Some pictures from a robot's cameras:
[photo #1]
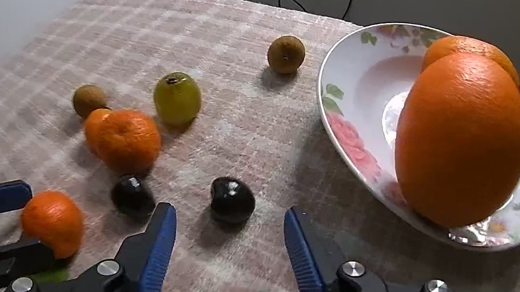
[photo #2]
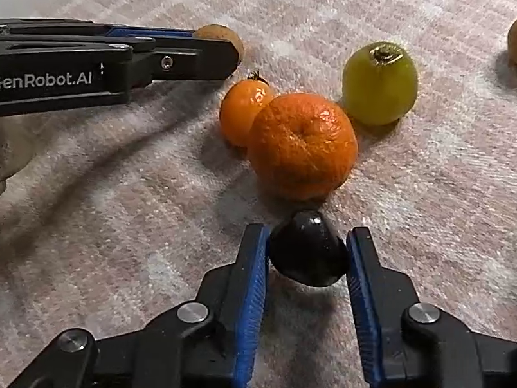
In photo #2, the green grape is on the right.
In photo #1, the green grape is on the left.
